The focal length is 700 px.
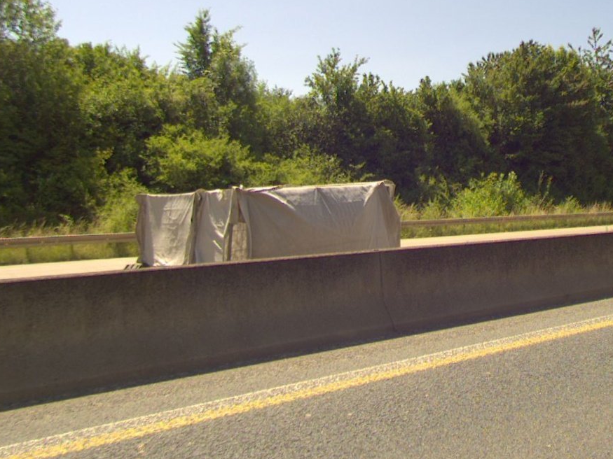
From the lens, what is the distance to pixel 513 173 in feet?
132

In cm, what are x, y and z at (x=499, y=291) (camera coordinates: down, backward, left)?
(71, -819, -231)

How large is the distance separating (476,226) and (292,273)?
28.6 m

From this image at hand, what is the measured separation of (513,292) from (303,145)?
28.4m

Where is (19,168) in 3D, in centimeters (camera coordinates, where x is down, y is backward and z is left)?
(-239, -2925, 1133)

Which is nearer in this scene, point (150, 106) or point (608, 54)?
point (150, 106)

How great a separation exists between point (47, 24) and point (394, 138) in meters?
19.7

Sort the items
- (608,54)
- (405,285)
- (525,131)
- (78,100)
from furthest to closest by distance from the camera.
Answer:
(608,54) > (525,131) > (78,100) > (405,285)

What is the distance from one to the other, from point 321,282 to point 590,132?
168ft

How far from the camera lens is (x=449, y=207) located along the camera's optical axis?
3925 centimetres

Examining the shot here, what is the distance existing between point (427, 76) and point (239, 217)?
37.6m

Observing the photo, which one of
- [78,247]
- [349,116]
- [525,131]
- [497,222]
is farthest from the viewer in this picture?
[525,131]

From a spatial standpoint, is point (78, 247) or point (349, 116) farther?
point (349, 116)

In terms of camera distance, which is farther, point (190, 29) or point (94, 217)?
point (190, 29)

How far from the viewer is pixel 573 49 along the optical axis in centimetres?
5074

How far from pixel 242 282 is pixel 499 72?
153 feet

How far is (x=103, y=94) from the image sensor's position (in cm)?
3020

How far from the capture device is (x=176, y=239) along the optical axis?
18.4 m

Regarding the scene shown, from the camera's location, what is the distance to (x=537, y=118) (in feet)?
151

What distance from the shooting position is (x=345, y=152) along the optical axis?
37832mm

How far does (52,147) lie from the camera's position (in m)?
29.2

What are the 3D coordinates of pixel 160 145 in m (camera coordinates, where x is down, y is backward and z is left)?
(-3.42, -29.96, 6.04)

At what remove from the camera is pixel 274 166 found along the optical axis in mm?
32854
